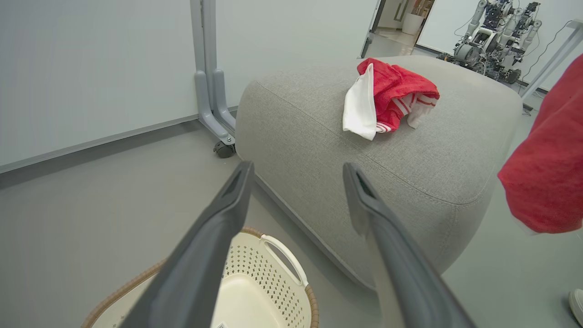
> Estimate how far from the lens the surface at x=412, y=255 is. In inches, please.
2.4 in
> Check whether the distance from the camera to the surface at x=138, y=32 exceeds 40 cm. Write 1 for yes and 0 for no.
1
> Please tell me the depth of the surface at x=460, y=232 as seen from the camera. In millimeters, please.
313 mm
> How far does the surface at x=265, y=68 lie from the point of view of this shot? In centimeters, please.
92.0 cm
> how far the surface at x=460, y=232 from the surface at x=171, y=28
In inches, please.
31.8 in
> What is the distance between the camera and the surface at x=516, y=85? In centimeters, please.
279.3 cm
